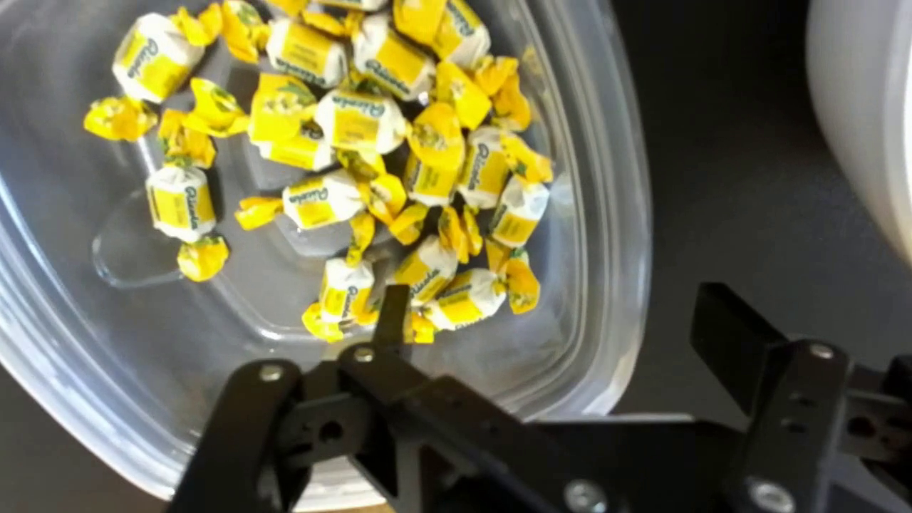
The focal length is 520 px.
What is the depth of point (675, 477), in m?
0.083
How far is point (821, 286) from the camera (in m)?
0.184
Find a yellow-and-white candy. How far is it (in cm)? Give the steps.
Pixel: (182, 209)
Edge pixels: (173, 166), (189, 242)
Size in pixels = sqrt((189 - 173)^2 + (242 - 166)^2) = 78 px
Real size: about 2.5 cm
Depth = focal length * real size / size in pixels = 520 * 2.5 / 78 = 16.7 cm
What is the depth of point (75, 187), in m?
0.157
